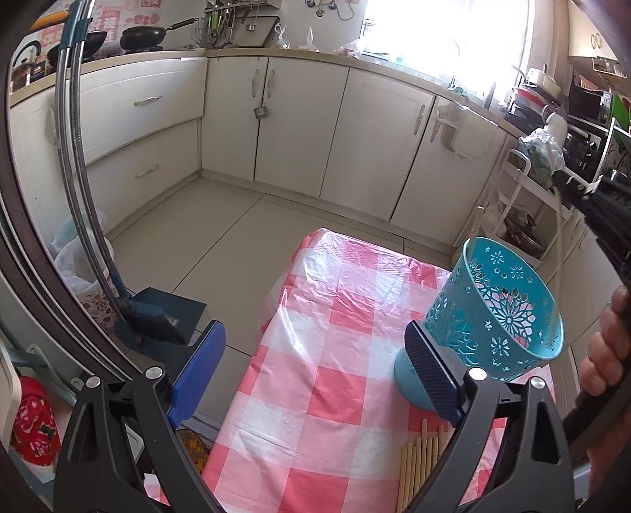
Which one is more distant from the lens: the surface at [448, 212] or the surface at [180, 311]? surface at [448, 212]
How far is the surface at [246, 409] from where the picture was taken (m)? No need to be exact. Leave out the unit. 0.19
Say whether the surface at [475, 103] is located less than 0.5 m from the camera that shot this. no
